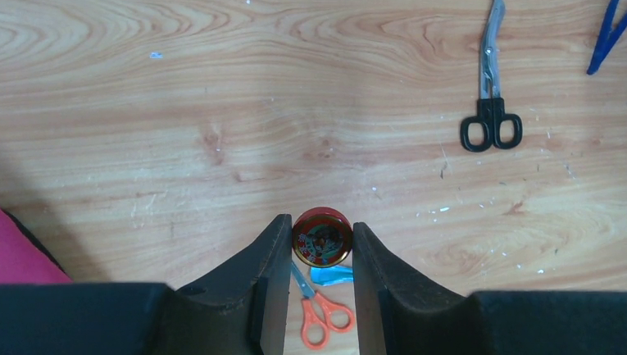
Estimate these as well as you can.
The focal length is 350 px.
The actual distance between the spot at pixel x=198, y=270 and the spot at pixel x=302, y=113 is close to 0.154 m.
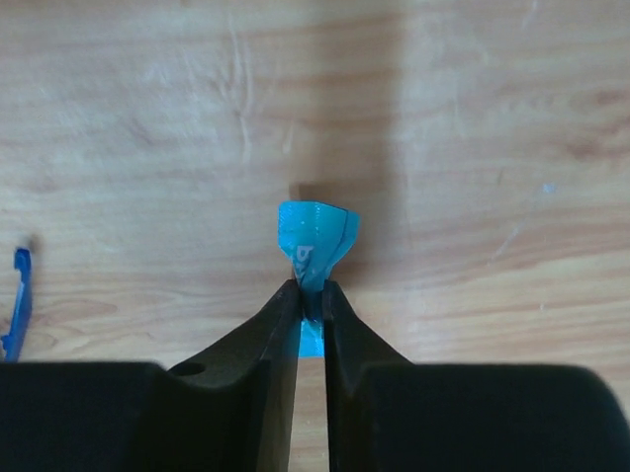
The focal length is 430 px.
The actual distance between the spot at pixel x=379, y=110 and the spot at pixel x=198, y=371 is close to 0.078 m.
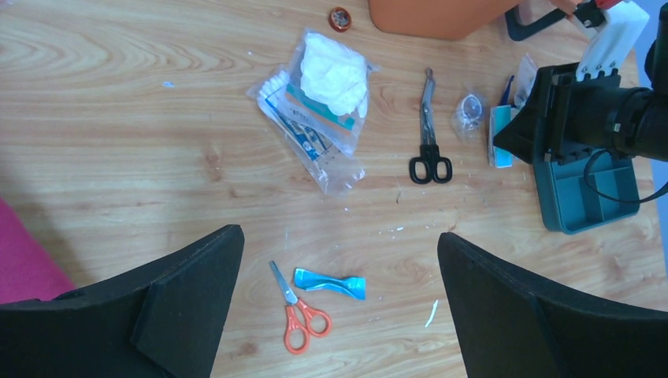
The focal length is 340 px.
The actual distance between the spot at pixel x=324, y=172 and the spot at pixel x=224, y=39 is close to 0.159 m.
